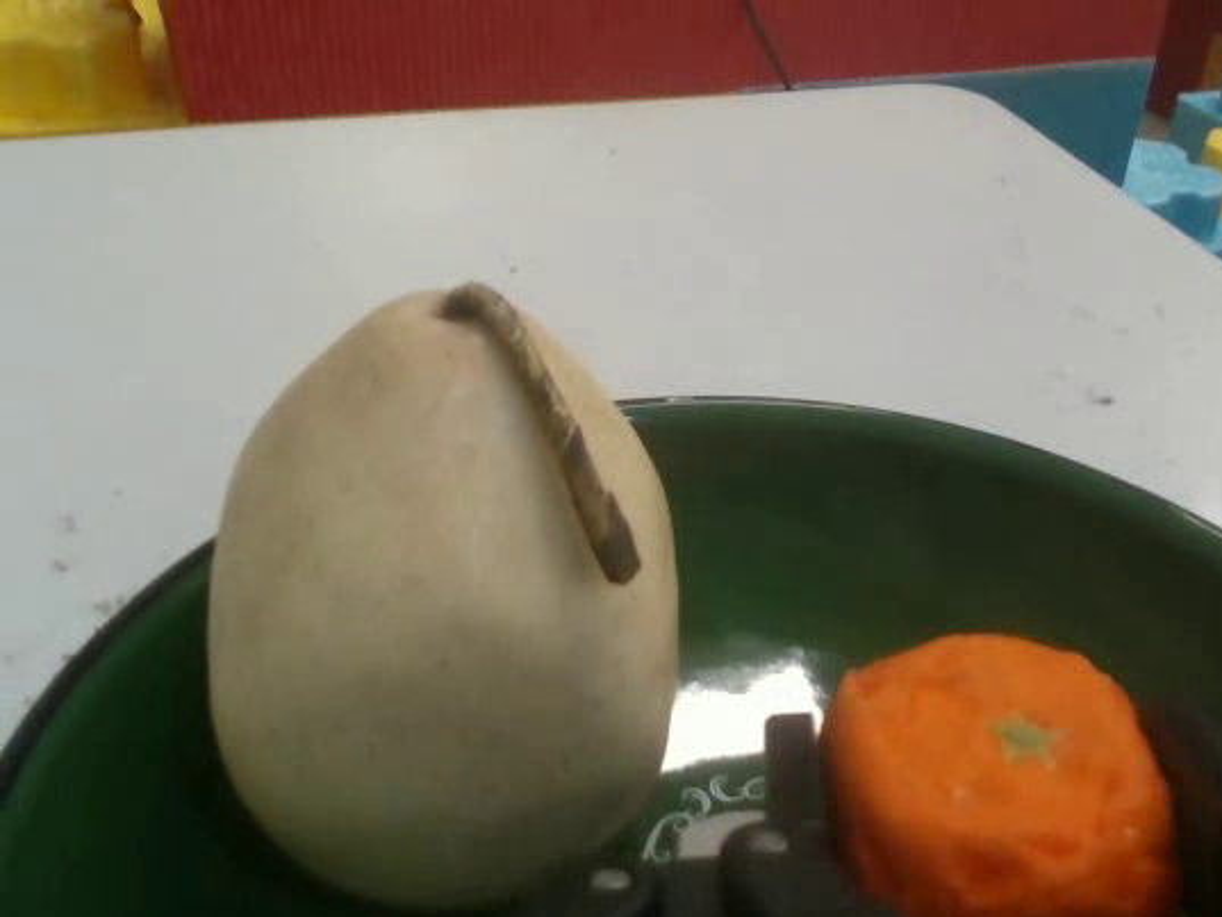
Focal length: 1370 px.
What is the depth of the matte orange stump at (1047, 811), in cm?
16.9
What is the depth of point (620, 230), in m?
0.420
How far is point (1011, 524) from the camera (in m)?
0.271
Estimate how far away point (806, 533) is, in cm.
27.8
